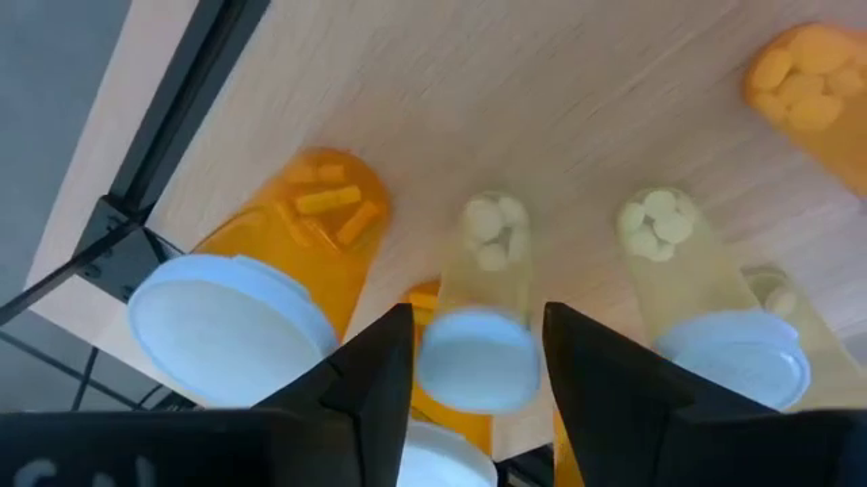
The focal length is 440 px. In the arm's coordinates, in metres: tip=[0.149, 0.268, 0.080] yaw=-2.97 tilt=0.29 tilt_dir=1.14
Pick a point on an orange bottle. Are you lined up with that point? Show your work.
Orange bottle: pixel (805, 83)
Where the gripper would land: (478, 324)
Error right in the image ≈ 0.067 m
Error up in the image ≈ 0.053 m
Image right, in the arm's axes = (cos(yaw), sin(yaw)) = (cos(-2.97), sin(-2.97)) = (-0.985, -0.171)
Image up, in the arm's axes = (-sin(yaw), cos(yaw)) = (0.171, -0.985)
Move = error right × image right + error up × image up = 0.067 × (-0.985, -0.171) + 0.053 × (0.171, -0.985) = (-0.057, -0.064) m
Target = tip + move = (0.149, 0.268) + (-0.057, -0.064) = (0.092, 0.204) m
Length of the move = √((-0.057)² + (-0.064)²) = 0.086 m
Lined up (within 0.02 m)? 0.086 ≥ 0.02, so no
